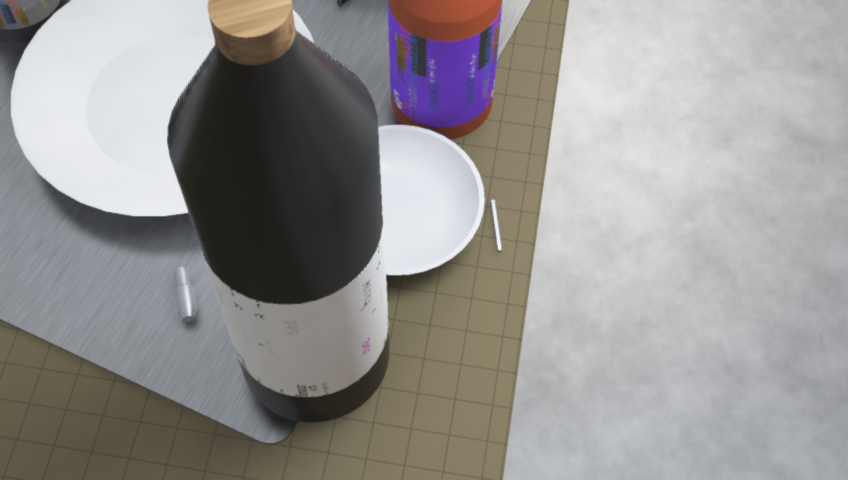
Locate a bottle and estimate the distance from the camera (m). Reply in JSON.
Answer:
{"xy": [287, 209], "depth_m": 0.463}

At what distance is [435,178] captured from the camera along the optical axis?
2.436ft

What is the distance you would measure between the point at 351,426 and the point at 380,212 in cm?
18.3

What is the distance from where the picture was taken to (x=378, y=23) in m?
0.809

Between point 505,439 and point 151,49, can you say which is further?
point 151,49

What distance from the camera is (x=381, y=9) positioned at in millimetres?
815

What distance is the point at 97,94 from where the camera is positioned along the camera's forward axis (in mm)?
774

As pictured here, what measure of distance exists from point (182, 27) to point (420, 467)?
34.9cm

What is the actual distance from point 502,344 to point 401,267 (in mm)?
76

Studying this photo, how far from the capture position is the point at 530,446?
1.379 metres

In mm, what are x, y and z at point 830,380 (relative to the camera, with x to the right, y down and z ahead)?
(496, 171, 1421)

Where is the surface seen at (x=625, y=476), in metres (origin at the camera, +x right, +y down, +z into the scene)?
(0.235, 0.276, 1.362)

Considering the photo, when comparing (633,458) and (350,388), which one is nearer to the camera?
(350,388)

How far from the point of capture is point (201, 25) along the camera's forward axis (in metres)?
0.799

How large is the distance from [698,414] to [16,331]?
0.919 meters

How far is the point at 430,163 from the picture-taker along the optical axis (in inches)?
29.31

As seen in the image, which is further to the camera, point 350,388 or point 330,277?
point 350,388

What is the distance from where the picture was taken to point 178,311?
0.692m
